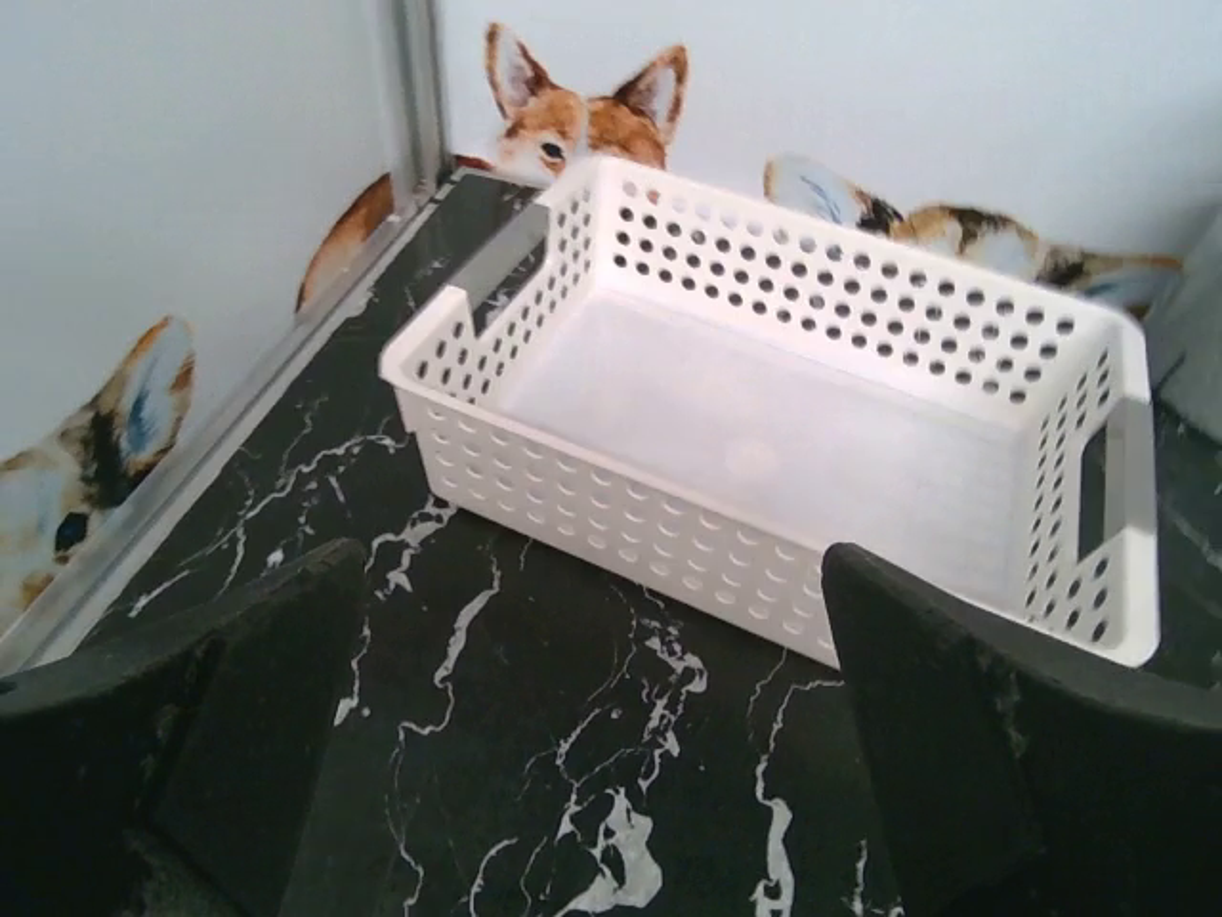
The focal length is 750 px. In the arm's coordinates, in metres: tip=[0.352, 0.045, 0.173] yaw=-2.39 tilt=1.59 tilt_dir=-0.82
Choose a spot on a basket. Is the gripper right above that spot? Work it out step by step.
Basket: pixel (722, 386)
Where the gripper would land: (558, 816)
Gap right in the picture ~ 0.082 m
Gap up in the picture ~ 0.227 m
Picture right, in the arm's axes = (cos(yaw), sin(yaw)) = (cos(-2.39), sin(-2.39)) = (-0.731, -0.683)
Picture up, in the arm's axes = (-sin(yaw), cos(yaw)) = (0.683, -0.731)
Move = gap right * picture right + gap up * picture up = 0.082 * (-0.731, -0.683) + 0.227 * (0.683, -0.731) = (0.095, -0.222) m
New position = tip + move = (0.352, 0.045) + (0.095, -0.222) = (0.447, -0.177) m
Distance to move = sqrt(0.095**2 + (-0.222)**2) = 0.241 m
Lined up (within 0.02 m)? 0.241 >= 0.02, so no
